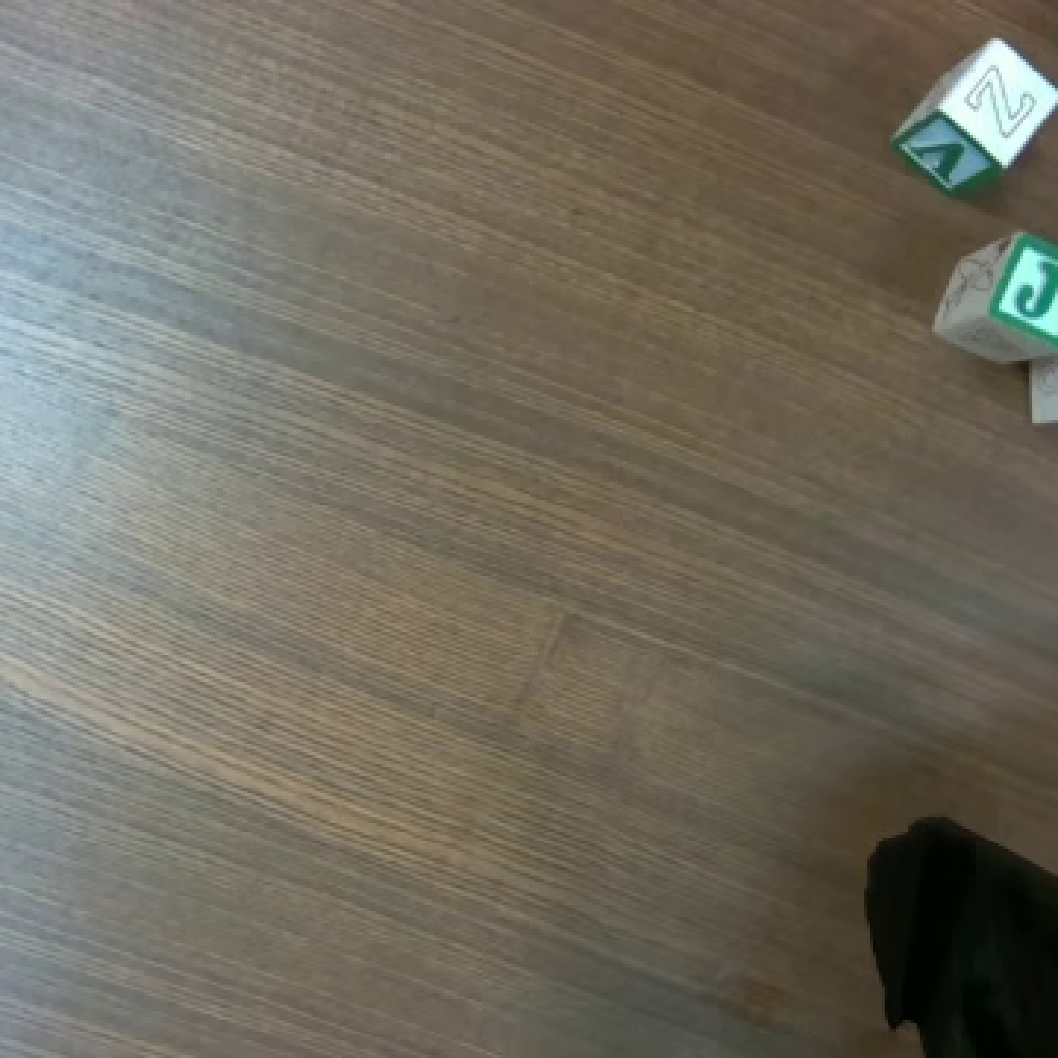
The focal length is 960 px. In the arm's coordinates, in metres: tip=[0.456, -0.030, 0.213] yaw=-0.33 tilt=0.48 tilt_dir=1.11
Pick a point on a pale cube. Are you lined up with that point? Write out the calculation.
Pale cube: pixel (994, 101)
Spot straight below the gripper: (385, 642)
Gap right in the image: about 0.192 m
Gap up in the image: about 0.179 m
Image right, in the arm's axes = (cos(yaw), sin(yaw)) = (cos(-0.33), sin(-0.33)) = (0.946, -0.324)
Image up, in the arm's axes = (-sin(yaw), cos(yaw)) = (0.324, 0.946)
Move = gap right * image right + gap up * image up = 0.192 * (0.946, -0.324) + 0.179 * (0.324, 0.946) = (0.240, 0.107) m
Goal = tip + move = (0.456, -0.030) + (0.240, 0.107) = (0.696, 0.077) m
Distance to move = sqrt(0.240^2 + 0.107^2) = 0.263 m
Lined up (within 0.02 m)? 0.263 >= 0.02, so no
